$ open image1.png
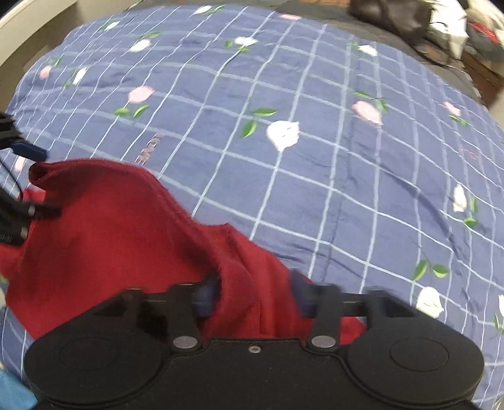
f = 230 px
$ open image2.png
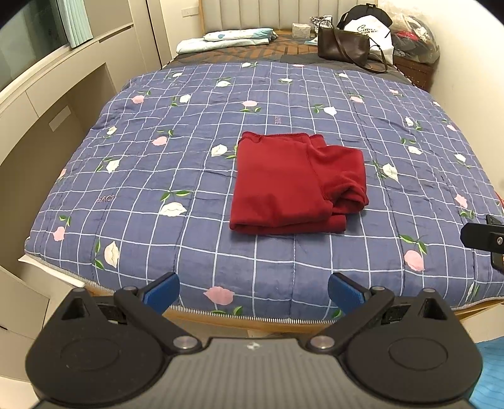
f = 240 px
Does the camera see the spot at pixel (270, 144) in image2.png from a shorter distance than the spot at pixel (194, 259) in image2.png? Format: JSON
{"value": false}
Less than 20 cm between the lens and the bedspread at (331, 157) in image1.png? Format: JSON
{"value": false}
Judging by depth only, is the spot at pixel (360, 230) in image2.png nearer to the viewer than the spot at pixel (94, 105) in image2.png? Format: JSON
{"value": true}
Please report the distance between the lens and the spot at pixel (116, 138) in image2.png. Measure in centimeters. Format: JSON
{"value_cm": 65}
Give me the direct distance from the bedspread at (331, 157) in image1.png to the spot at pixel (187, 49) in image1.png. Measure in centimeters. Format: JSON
{"value_cm": 35}
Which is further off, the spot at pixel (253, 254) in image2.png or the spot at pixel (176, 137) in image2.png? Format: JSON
{"value": "spot at pixel (176, 137) in image2.png"}
